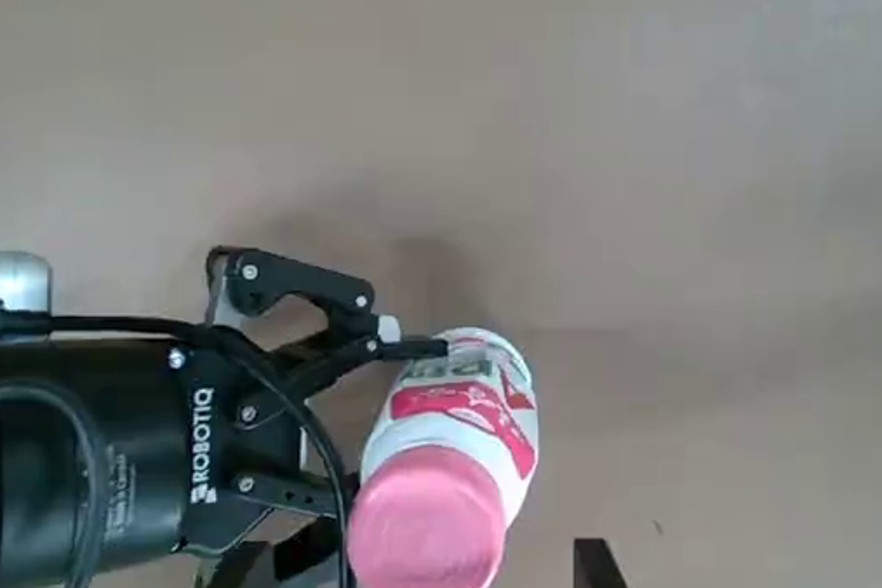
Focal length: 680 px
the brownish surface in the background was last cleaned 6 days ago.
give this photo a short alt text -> robot gripper holding a pink-capped bottle
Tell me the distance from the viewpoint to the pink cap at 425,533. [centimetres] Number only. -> 16.8
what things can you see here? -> a black robotiq gripper with cables, a white bottle with a pink cap, and a plain brownish surface.
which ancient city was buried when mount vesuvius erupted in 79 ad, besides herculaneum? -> pompeii
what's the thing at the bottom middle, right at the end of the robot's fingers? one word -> bottle
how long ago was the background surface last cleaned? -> 6 days ago
